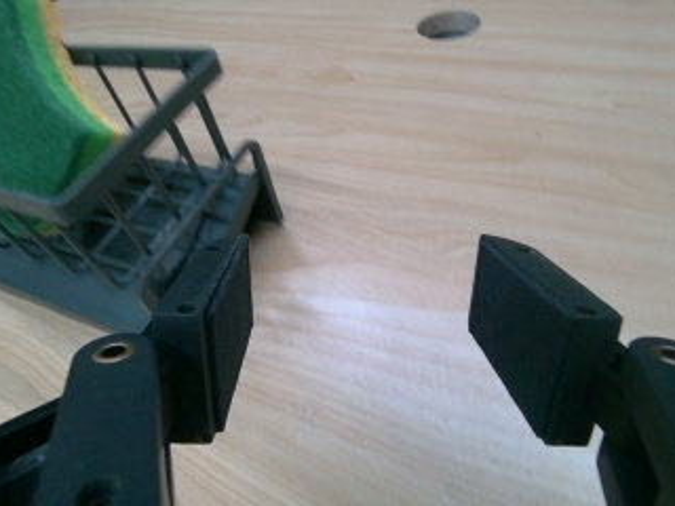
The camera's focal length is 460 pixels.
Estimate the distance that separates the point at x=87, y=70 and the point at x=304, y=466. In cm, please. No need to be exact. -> 43 cm
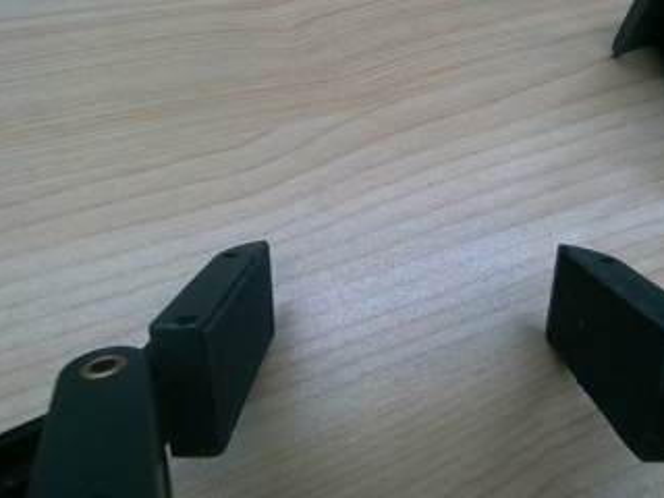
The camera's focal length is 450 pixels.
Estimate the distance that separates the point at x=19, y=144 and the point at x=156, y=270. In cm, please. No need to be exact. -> 7 cm
